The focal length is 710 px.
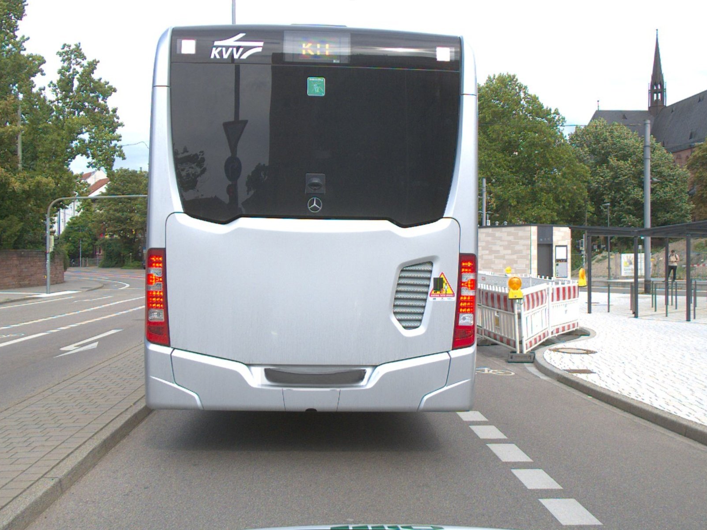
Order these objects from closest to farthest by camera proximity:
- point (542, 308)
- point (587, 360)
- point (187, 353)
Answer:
point (187, 353)
point (587, 360)
point (542, 308)

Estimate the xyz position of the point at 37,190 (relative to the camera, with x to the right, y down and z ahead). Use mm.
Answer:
(-19059, -4288, 42906)

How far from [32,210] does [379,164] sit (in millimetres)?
44138

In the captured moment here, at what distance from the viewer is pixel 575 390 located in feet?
28.6

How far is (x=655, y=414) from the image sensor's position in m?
7.20

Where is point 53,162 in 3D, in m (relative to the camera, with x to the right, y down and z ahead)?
(-19.70, -6.43, 46.72)

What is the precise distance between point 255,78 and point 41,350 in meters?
9.68

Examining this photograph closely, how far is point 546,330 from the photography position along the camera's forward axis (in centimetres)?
1291

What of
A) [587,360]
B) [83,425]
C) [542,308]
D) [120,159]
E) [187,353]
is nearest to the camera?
[187,353]

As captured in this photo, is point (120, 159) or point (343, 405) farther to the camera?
point (120, 159)

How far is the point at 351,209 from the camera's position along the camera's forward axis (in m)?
5.18

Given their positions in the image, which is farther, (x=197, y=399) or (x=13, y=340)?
(x=13, y=340)

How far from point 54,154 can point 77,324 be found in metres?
32.7

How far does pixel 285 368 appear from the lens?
529cm

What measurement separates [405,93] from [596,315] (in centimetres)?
1640

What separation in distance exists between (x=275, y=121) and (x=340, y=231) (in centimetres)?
89

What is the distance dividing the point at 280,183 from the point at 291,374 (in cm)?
132

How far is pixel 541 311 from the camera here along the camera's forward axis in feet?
41.9

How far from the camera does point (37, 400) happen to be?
24.0 ft

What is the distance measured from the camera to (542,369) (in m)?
10.4

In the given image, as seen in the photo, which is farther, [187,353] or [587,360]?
[587,360]

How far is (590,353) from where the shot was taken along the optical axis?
11.6 m

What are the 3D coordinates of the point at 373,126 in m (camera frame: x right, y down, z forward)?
(0.15, -0.96, 5.20)
